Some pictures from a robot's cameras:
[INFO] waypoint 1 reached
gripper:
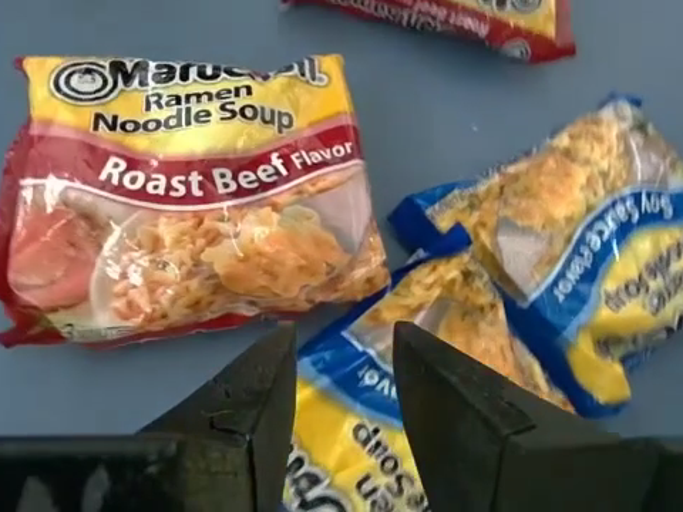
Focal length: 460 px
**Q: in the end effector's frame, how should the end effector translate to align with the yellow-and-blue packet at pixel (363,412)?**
right: 8 mm, then down: 35 mm

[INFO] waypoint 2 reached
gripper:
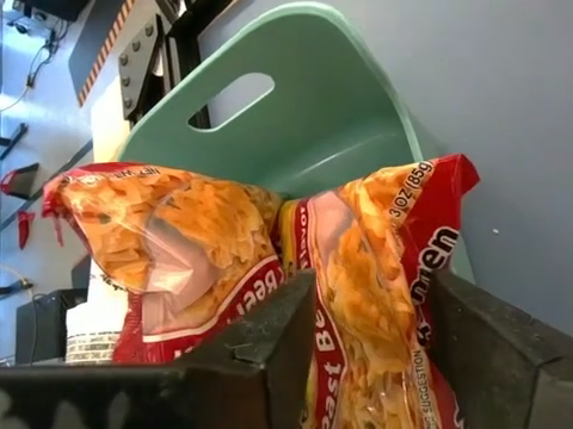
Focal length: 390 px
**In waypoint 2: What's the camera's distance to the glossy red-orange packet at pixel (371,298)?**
104 mm

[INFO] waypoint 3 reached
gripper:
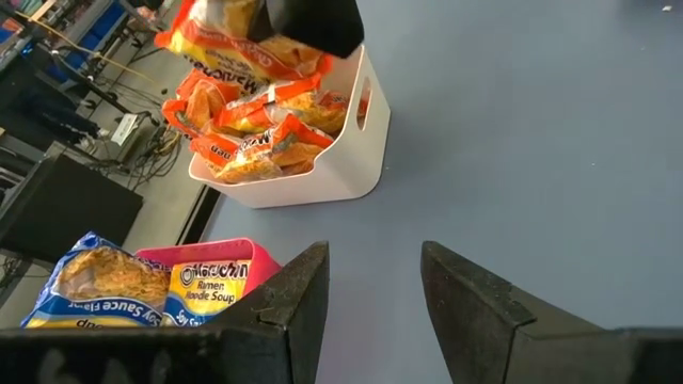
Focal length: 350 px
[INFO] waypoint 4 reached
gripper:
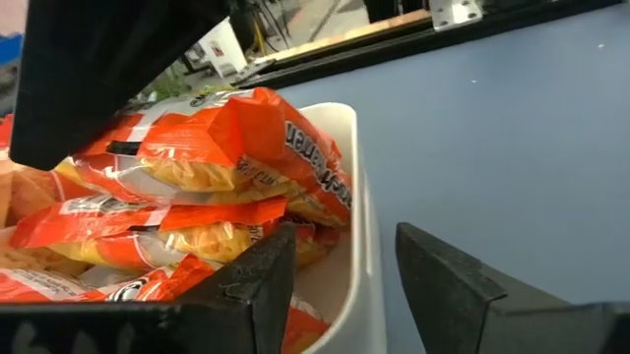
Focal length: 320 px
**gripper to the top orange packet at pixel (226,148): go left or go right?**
left

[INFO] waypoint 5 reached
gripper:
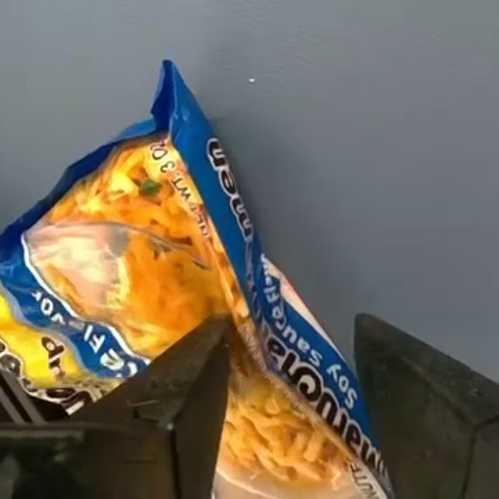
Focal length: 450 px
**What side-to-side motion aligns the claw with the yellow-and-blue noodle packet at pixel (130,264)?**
left: 38 mm

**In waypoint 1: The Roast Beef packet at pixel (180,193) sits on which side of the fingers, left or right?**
left

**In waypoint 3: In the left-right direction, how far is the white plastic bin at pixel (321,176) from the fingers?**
left: 31 mm

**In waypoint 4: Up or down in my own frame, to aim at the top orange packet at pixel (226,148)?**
up

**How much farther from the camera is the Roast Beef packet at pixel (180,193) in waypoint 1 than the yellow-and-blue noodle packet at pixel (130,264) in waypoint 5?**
39 mm

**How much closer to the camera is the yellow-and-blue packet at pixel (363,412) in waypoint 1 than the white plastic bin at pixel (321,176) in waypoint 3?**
162 mm

